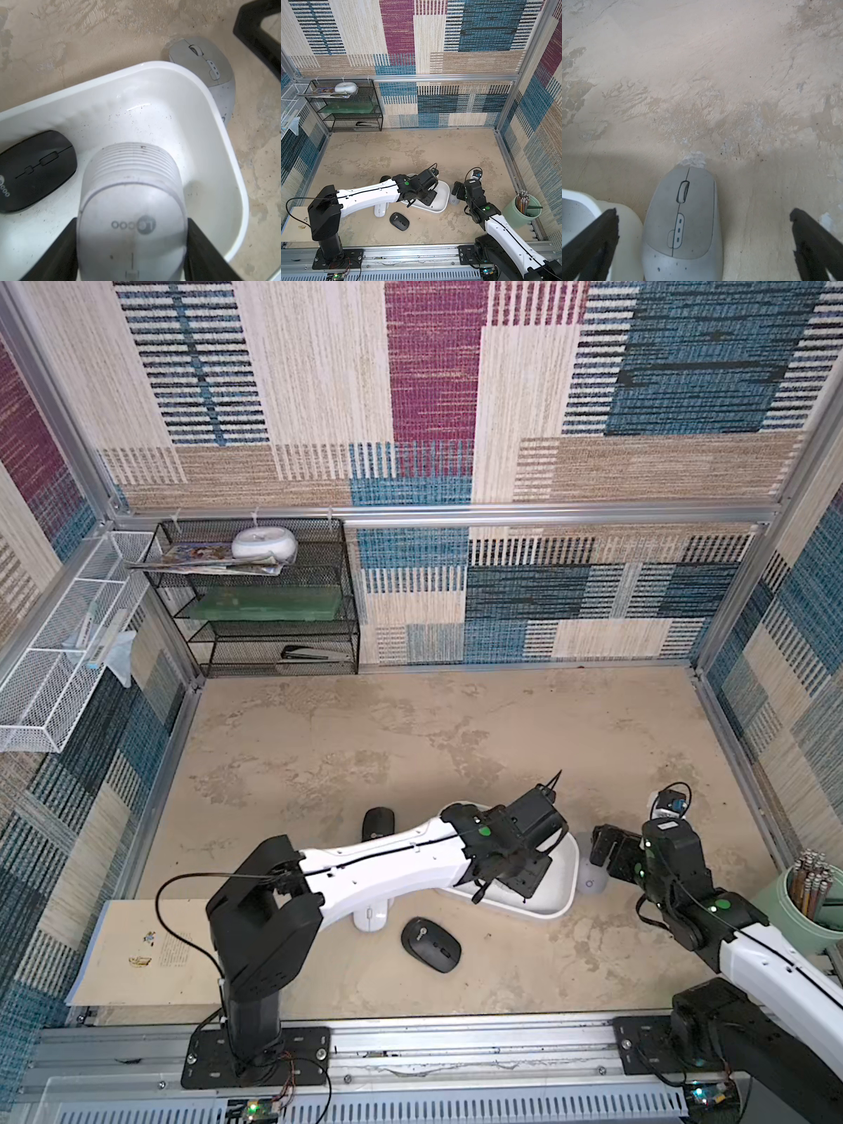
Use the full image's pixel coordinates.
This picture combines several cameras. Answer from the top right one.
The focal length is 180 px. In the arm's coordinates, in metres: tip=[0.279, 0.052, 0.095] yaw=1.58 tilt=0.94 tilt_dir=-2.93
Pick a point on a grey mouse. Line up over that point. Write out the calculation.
Grey mouse: pixel (681, 224)
Where the gripper would land: (729, 218)
Gap right in the picture ≈ -0.033 m
Gap up in the picture ≈ -0.004 m
Picture right, in the arm's axes = (cos(yaw), sin(yaw)) = (cos(1.58), sin(1.58)) = (-0.009, 1.000)
Picture up, in the arm's axes = (-sin(yaw), cos(yaw)) = (-1.000, -0.009)
Move = gap right × picture right + gap up × picture up = -0.033 × (-0.009, 1.000) + (-0.004) × (-1.000, -0.009) = (0.004, -0.033) m
New position = tip + move = (0.279, 0.052) + (0.004, -0.033) = (0.283, 0.019) m
Distance to move = √(0.004² + (-0.033)²) = 0.033 m
Lined up before the move (within 0.02 m)? 0.033 ≥ 0.02, so no
